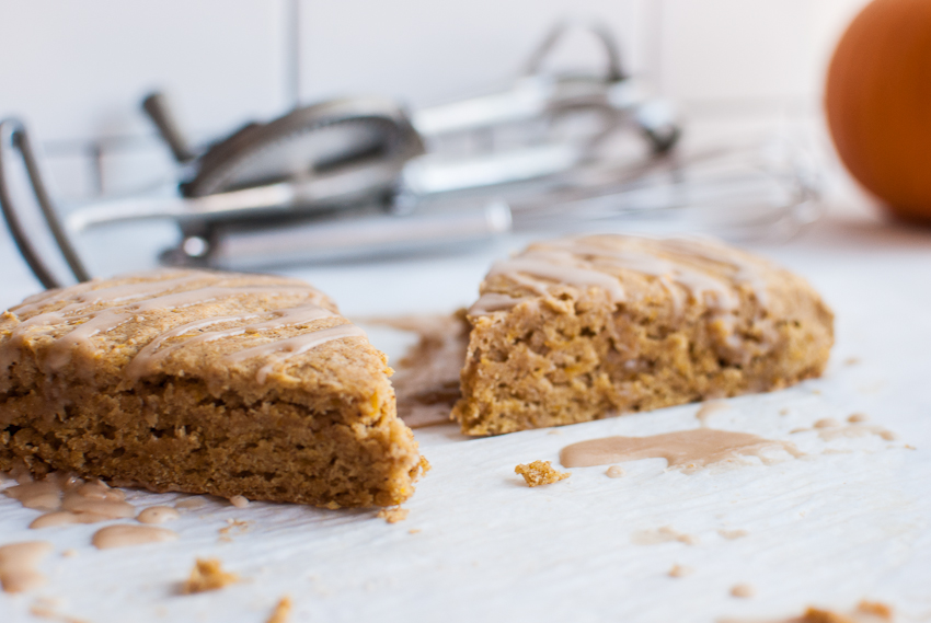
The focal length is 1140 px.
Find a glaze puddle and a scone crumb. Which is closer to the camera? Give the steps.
Glaze puddle: pixel (674, 448), depth ≈ 27.3 cm
Scone crumb: pixel (207, 577), depth ≈ 21.8 cm
Comparison: 21.8 < 27.3
Closer to the camera: scone crumb
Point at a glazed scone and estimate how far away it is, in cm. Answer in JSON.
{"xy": [633, 331], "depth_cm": 29.4}
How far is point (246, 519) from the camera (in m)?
0.242
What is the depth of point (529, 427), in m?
0.288
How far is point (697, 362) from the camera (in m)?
0.302
